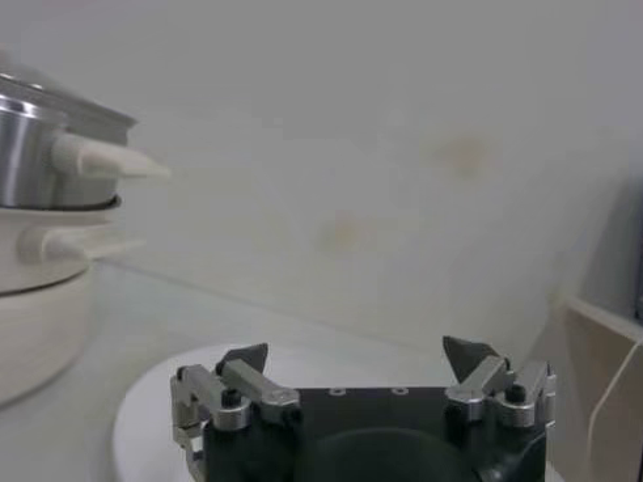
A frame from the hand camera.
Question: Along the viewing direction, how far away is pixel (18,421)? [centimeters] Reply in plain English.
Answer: Close to 30.3 centimeters.

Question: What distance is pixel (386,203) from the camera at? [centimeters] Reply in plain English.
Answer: 67.6 centimeters, roughly.

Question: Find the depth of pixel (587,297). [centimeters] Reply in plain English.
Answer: The depth is 70.4 centimeters.

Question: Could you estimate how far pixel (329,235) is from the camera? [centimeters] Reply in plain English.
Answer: About 67.9 centimeters.

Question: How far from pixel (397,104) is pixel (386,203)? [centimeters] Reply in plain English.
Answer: Roughly 15.2 centimeters.

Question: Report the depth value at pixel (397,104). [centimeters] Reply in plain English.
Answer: Looks like 65.8 centimeters.

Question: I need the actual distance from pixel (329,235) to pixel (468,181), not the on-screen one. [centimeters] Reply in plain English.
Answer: Straight line: 23.5 centimeters.

